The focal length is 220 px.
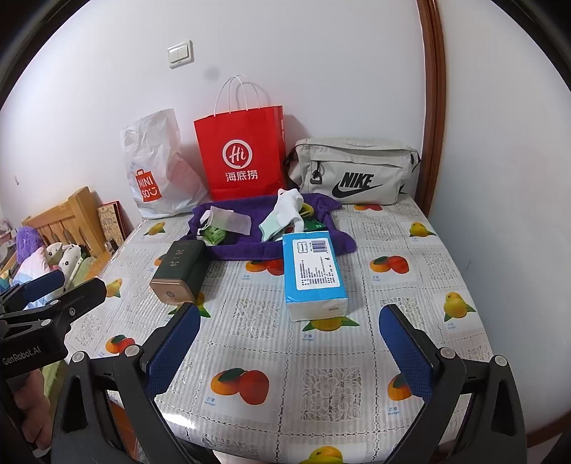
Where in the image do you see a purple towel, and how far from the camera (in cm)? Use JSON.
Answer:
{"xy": [235, 247], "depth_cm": 43.3}

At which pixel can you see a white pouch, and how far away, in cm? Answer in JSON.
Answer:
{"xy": [230, 220], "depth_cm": 52.1}

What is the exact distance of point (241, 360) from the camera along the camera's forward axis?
0.284m

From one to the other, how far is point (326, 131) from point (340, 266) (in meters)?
0.445

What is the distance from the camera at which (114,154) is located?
2.104 ft

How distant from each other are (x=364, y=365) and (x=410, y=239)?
1.082 ft

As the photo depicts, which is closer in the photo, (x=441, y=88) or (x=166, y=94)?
(x=441, y=88)

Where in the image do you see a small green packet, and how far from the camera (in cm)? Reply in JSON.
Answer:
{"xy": [212, 235], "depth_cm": 47.3}

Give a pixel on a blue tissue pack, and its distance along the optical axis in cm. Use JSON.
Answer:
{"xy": [314, 271], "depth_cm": 33.8}

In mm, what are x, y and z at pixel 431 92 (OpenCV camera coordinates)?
(450, -477, 466)

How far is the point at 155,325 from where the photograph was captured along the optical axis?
325 millimetres

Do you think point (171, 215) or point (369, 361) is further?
point (171, 215)

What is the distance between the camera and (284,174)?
61.9 centimetres

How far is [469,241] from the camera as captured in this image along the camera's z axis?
18.74 inches

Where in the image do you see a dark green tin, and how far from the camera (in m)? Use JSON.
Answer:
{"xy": [178, 273], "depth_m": 0.346}

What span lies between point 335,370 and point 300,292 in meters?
0.125

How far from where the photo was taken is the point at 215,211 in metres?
0.510

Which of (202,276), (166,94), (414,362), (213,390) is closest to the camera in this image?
(414,362)

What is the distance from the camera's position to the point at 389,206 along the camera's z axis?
594mm

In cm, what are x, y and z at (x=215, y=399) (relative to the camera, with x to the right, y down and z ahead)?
(-10.2, 21.4, 23.3)

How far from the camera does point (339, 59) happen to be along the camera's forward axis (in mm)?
472

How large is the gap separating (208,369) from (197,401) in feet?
0.177
